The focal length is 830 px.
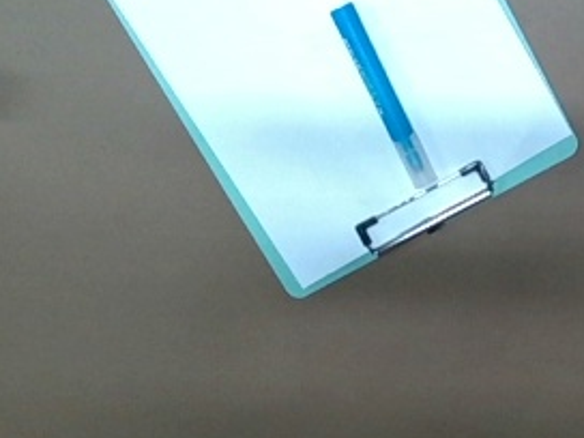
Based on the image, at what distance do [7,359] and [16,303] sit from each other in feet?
0.142

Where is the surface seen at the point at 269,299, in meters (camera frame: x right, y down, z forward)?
(-0.014, 0.055, 0.589)

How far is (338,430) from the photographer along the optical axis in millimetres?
607

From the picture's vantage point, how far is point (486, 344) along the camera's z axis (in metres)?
0.573

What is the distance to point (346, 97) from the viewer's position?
54.1cm

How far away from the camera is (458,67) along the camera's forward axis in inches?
20.63

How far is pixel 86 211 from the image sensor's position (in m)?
0.592

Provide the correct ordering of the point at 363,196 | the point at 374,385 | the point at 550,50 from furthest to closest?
the point at 374,385, the point at 363,196, the point at 550,50

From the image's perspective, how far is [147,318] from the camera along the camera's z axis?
60.6cm

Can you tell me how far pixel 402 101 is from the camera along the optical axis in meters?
0.535

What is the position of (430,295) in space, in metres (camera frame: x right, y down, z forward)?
(0.096, 0.052, 0.570)

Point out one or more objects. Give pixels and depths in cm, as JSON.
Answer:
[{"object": "slim blue marker", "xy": [381, 93], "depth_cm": 52.5}]

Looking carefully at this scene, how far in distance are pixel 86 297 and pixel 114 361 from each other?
0.050m

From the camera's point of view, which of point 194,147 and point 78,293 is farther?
point 78,293

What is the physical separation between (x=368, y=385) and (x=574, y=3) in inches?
11.73

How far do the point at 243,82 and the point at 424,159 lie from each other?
0.128 meters

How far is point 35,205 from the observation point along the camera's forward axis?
59.7cm

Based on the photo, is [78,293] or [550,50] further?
[78,293]
